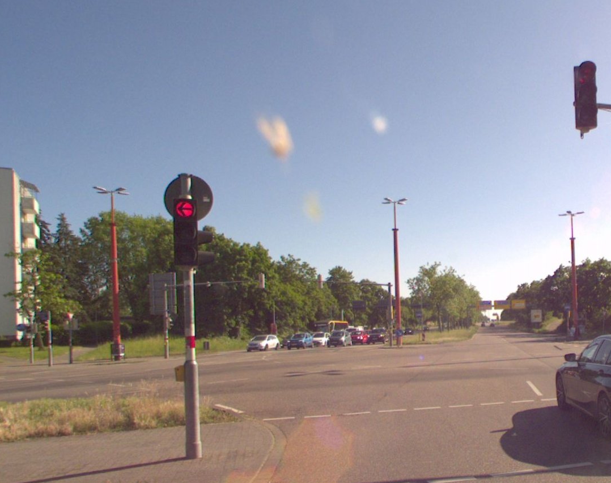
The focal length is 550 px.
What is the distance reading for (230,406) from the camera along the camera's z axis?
12018 mm

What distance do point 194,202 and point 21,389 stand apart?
16.2 m

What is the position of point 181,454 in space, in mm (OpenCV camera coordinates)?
(-1463, 2649, 7261)

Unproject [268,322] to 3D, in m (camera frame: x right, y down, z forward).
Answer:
(-4.34, 11.67, 82.88)

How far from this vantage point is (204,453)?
742cm

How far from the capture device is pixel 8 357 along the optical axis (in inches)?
2123

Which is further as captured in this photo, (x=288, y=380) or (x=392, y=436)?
(x=288, y=380)

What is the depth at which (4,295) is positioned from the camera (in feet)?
188

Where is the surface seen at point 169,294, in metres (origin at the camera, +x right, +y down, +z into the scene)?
(-9.61, 4.29, 46.66)

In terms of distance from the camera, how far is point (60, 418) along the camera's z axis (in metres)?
10.5

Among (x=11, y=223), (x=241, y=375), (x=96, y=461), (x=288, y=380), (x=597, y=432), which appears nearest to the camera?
(x=597, y=432)

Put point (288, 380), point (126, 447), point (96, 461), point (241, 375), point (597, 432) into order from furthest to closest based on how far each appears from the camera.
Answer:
point (241, 375), point (288, 380), point (126, 447), point (96, 461), point (597, 432)

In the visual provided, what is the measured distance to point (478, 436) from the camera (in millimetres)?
7284

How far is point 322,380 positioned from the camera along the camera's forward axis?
16862 mm

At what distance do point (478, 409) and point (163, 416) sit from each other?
18.5ft

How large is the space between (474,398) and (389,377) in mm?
5803

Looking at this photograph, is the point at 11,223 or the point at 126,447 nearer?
the point at 126,447

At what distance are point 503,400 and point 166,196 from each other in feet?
23.9

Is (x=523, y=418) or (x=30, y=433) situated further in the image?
(x=30, y=433)

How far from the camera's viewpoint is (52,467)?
7383 millimetres

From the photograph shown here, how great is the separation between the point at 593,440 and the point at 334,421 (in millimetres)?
4483

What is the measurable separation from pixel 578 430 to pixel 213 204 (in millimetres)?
5914

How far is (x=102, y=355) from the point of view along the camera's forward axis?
54197 mm
